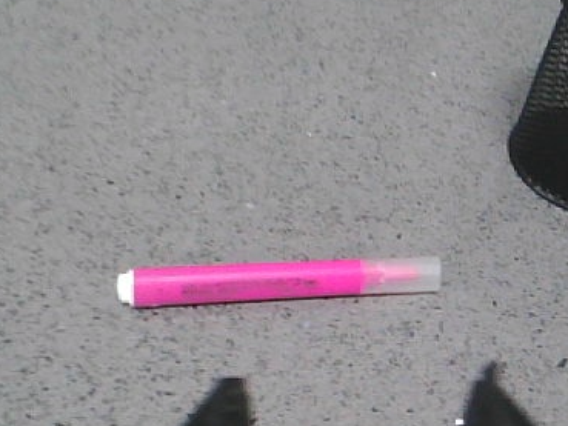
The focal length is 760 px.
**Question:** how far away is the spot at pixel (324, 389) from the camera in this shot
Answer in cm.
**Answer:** 29.3 centimeters

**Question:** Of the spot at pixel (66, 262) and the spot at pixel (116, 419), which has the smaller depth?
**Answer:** the spot at pixel (116, 419)

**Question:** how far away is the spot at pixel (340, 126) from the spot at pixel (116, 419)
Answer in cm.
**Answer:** 18.7 centimeters

